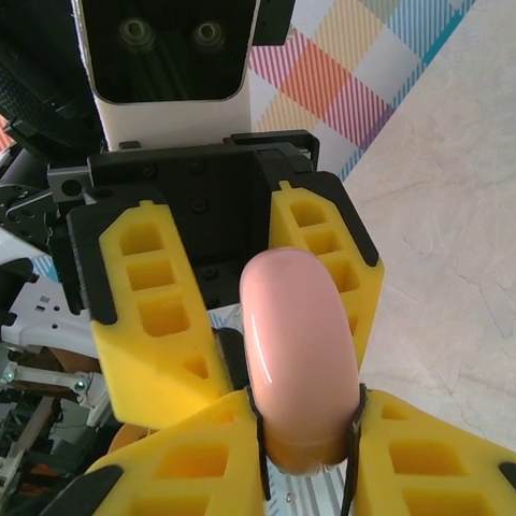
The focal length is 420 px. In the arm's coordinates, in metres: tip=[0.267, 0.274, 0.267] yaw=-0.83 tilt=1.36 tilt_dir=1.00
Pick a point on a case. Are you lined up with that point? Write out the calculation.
Case: at (296, 344)
Going straight down, the gripper lands: right of the image
Error right in the image: about 0.020 m (measured parallel to the ground, though from here the point appears left of the landing spot)
Error up in the image: about 0.002 m
Image right, in the arm's axes = (cos(yaw), sin(yaw)) = (cos(-0.83), sin(-0.83)) = (0.675, -0.738)
Image up, in the arm's axes = (-sin(yaw), cos(yaw)) = (0.738, 0.675)
Move = error right * image right + error up * image up = 0.020 * (0.675, -0.738) + 0.002 * (0.738, 0.675) = (0.015, -0.013) m
Target = tip + move = (0.267, 0.274) + (0.015, -0.013) = (0.282, 0.261) m
Distance to move = sqrt(0.015^2 + (-0.013)^2) = 0.01985 m
Lined up (within 0.02 m)? 0.01985 < 0.02, so yes
